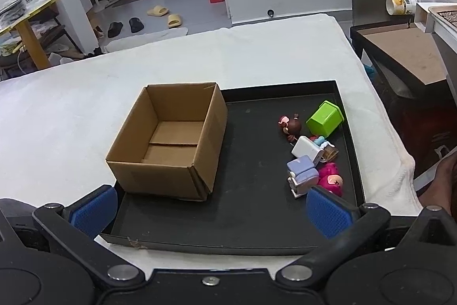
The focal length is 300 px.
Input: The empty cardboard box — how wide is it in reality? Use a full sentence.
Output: The width across the empty cardboard box works out to 17.7cm.
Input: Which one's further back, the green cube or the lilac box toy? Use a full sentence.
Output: Measured from the camera, the farther of the green cube and the lilac box toy is the green cube.
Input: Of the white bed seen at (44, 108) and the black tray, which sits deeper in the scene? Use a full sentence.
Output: Of the white bed and the black tray, the more distant from the viewpoint is the white bed.
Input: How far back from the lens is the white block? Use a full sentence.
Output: From the viewpoint of this photo, the white block is 47.0cm away.
